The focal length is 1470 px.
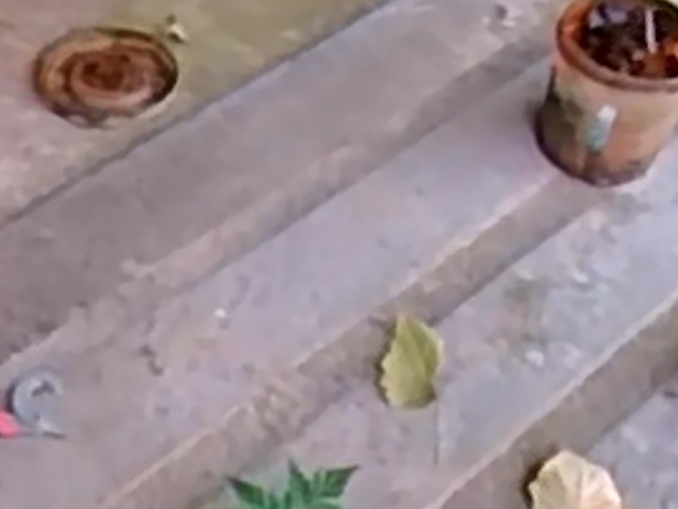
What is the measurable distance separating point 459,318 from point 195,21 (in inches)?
16.40

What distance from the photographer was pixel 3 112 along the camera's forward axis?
4.133 feet

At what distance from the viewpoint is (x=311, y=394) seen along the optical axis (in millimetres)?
1097

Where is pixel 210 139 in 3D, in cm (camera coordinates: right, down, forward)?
(-10.9, -9.7, 124.2)

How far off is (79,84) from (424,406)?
1.455ft

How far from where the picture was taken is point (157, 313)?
3.686ft

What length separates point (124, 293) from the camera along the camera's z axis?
3.705 feet

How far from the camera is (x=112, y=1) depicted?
1.380 meters

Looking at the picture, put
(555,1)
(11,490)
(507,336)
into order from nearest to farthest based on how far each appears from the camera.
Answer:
(11,490)
(507,336)
(555,1)

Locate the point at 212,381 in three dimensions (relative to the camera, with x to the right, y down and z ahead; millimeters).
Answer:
(-94, 95, 1094)

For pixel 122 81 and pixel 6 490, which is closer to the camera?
pixel 6 490

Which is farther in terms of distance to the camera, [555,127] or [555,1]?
[555,1]

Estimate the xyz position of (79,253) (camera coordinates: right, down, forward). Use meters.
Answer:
(-0.205, -0.001, 1.155)

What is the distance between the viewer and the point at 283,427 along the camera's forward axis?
1.080 metres

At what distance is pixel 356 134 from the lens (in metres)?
1.270

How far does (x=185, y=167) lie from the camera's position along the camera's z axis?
1.227 metres

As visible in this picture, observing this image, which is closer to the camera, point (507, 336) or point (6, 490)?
point (6, 490)

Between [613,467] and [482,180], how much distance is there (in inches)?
10.72

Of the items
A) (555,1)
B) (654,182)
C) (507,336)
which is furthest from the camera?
(555,1)

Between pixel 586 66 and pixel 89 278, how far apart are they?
427mm

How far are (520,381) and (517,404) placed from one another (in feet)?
0.068

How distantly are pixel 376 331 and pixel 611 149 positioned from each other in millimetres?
254

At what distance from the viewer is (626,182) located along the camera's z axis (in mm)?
1253
